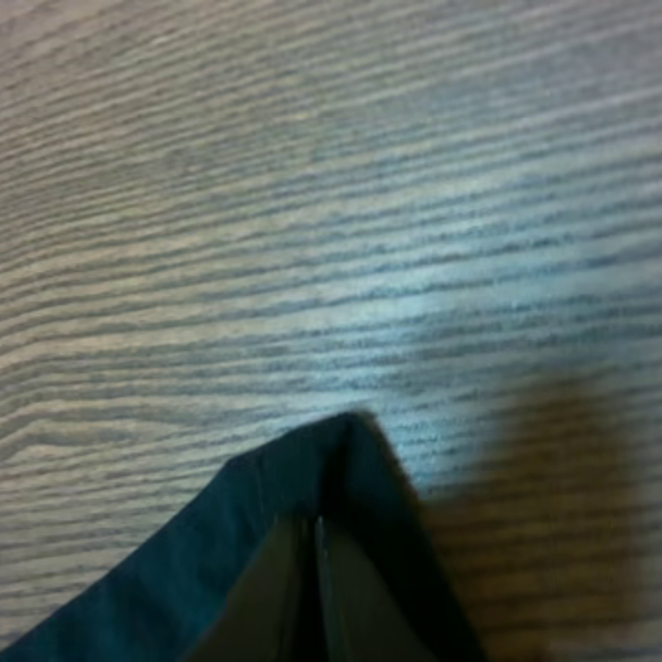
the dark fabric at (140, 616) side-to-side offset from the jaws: left by 3.5 centimetres
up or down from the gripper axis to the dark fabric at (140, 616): down
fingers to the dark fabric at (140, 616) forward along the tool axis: 1.5 centimetres
